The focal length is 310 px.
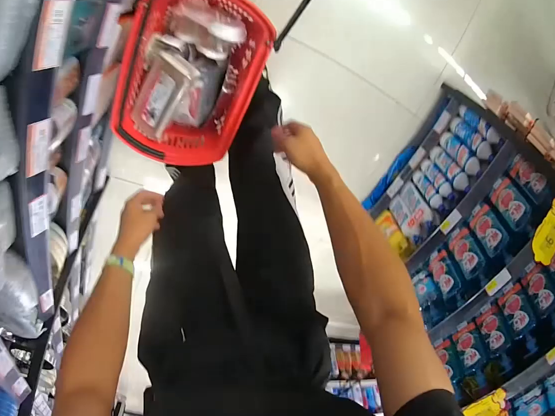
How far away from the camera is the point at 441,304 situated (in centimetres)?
96.7

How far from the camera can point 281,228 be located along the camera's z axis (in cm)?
58.6

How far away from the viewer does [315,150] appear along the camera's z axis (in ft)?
1.603

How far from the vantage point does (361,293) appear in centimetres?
36.9

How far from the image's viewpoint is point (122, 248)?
17.21 inches

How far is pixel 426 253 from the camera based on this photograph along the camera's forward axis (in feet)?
3.571

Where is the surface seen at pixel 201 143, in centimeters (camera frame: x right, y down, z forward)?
(-21.3, -18.7, 85.1)

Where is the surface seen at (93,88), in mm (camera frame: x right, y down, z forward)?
(-373, -262, 526)

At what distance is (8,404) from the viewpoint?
407 mm

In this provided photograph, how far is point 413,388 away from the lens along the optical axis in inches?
9.39

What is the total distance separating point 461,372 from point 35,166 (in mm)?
1208

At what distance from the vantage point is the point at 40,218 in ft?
1.374

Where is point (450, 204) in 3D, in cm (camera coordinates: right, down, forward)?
(68.8, -2.1, 106.7)
